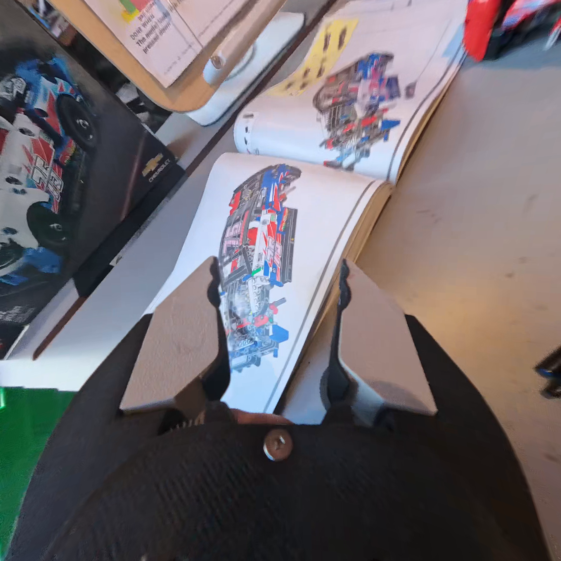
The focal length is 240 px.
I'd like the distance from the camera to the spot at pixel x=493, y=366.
~146 mm
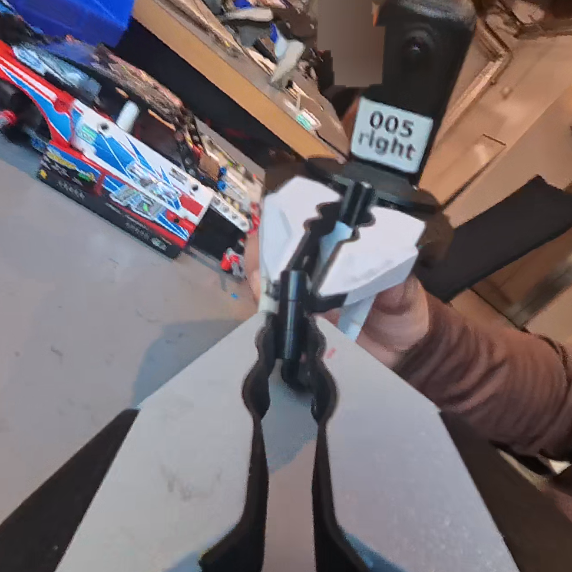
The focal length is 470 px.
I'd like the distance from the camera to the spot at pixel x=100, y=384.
~205 mm
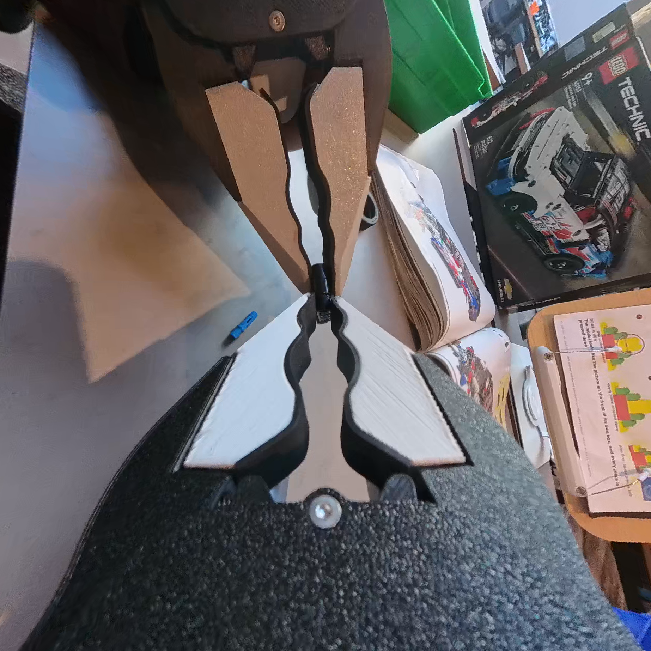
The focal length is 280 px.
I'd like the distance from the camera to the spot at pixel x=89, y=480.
~123 mm
